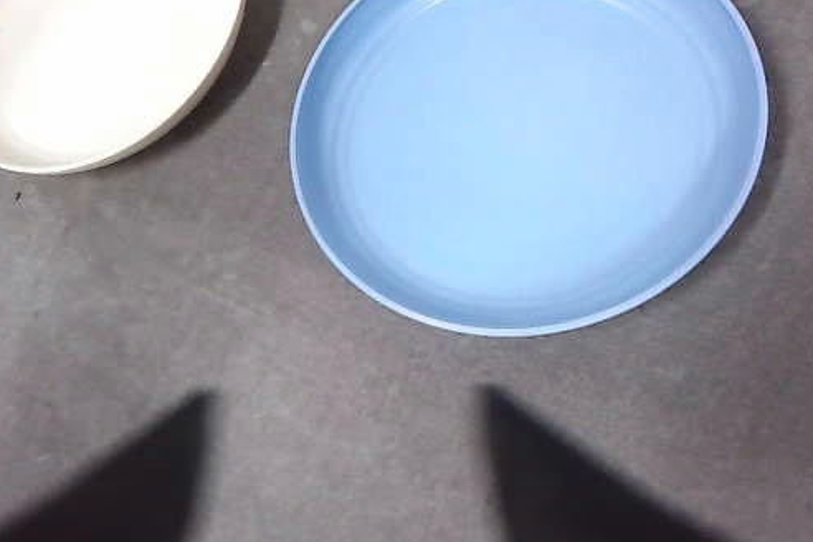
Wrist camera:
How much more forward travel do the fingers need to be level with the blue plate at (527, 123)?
Something like 23.2 centimeters.

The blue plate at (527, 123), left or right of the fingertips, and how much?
Something like 8.5 centimeters to the right.

